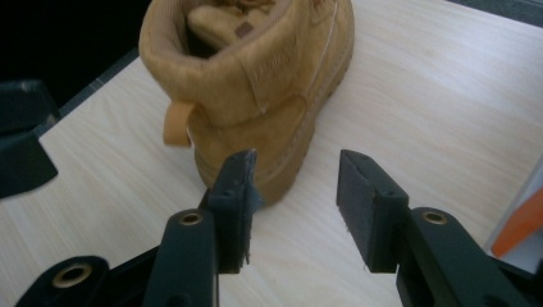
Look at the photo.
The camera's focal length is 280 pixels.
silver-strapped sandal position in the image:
not in this picture
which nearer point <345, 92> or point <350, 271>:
point <350, 271>
